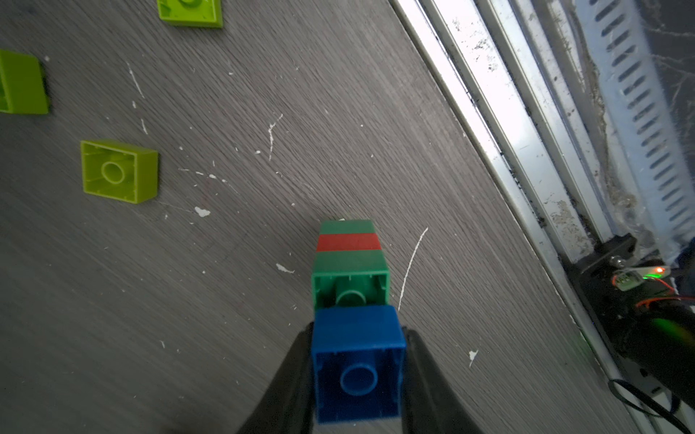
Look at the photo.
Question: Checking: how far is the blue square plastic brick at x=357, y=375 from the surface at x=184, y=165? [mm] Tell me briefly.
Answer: Just about 176 millimeters.

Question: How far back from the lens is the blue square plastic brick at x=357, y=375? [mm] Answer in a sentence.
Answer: It's 86 millimeters away.

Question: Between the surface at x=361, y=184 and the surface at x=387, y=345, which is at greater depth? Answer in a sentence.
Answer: The surface at x=361, y=184 sits farther back.

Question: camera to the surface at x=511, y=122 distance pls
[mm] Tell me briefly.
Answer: Roughly 183 millimeters.

